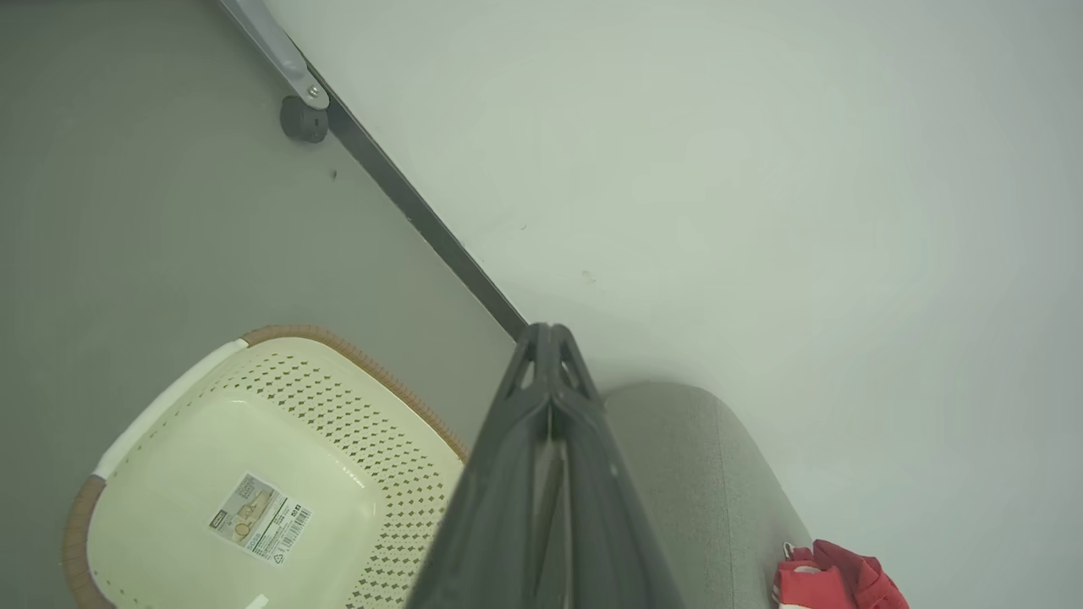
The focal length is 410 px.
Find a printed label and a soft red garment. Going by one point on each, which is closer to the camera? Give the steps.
Printed label: pixel (261, 518), depth ~ 40.7 cm
Soft red garment: pixel (829, 578), depth ~ 53.3 cm
Depths: 40.7 < 53.3
Answer: printed label
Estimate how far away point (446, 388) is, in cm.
66.2
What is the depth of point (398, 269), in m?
0.657
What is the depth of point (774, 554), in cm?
58.4
